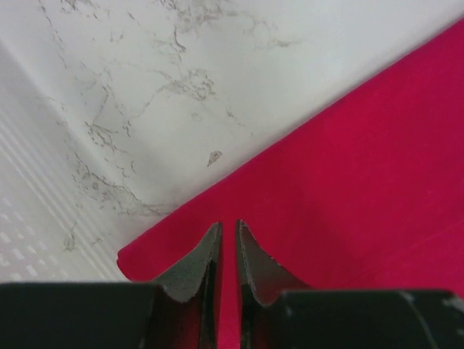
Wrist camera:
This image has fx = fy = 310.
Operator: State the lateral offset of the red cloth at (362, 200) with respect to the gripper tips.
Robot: right 8.1 cm
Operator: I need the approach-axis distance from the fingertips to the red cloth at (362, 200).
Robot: ~3.2 cm
